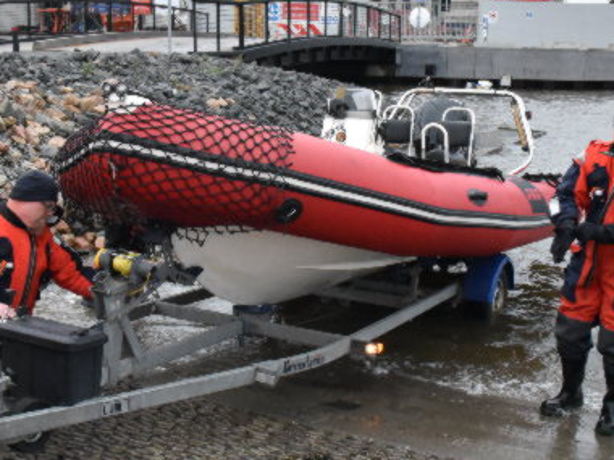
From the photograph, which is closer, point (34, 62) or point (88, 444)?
point (88, 444)

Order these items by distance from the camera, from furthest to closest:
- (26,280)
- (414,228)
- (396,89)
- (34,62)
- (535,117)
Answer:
(396,89) > (535,117) > (34,62) > (414,228) > (26,280)

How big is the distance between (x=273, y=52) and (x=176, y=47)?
7.30ft

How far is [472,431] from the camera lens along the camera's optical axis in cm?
423

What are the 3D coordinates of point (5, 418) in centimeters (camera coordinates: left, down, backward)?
(101, 63, -302)

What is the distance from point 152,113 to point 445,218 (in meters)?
1.73

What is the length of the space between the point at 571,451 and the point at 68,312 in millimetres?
3328

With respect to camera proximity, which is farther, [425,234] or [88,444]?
[425,234]

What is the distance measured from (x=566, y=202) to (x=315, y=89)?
41.5ft

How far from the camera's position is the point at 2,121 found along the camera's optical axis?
8.52 meters

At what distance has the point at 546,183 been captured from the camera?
634cm

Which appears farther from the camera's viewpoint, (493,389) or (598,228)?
(493,389)

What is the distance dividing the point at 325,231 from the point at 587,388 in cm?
197

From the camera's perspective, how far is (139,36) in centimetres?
2136

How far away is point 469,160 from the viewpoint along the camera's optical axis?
620 centimetres

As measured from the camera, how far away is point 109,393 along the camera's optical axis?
14.1ft

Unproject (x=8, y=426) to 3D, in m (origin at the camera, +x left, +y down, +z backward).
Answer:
(1.00, 0.66, -3.01)

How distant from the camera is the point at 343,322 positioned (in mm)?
6016

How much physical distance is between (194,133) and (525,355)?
9.37ft

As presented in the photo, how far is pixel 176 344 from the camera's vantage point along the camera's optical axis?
4.13 meters

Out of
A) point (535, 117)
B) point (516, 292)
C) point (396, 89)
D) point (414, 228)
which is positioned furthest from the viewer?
point (396, 89)

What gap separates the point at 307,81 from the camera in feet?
56.8

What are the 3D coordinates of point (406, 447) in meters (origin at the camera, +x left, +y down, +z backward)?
(-0.44, 0.96, -3.96)
